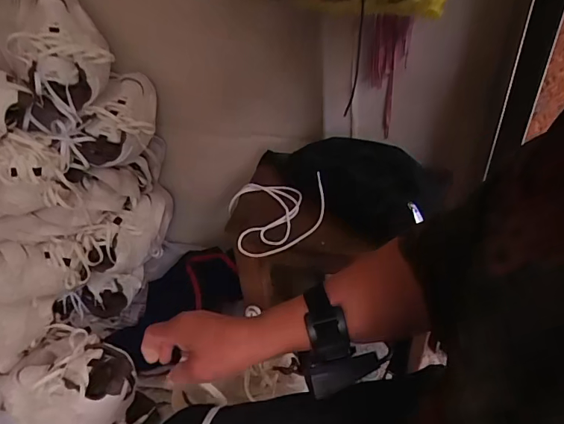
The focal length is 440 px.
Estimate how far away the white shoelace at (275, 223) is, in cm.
67.7
